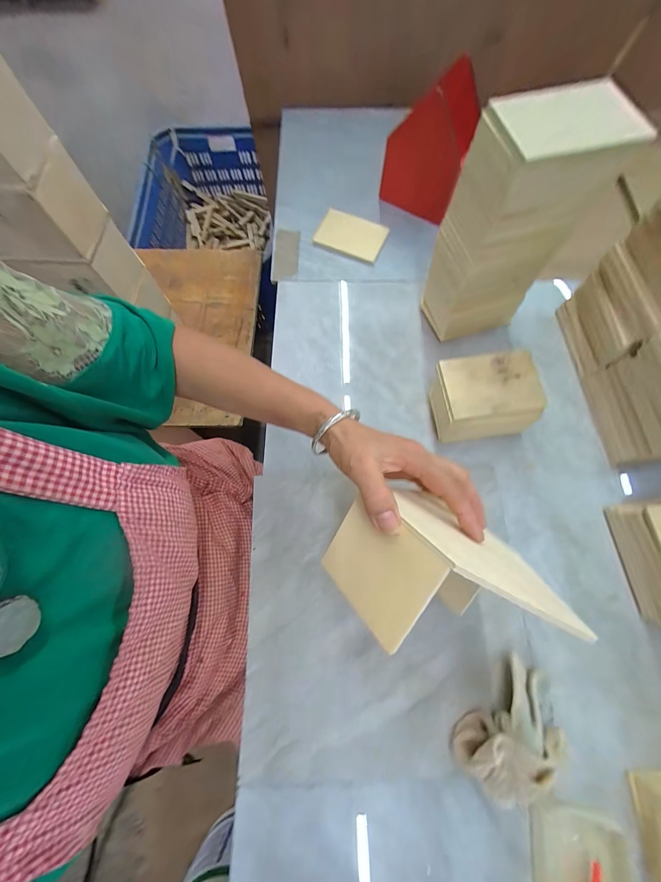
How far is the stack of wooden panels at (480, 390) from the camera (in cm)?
38.1
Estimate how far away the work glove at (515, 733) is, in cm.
28.1
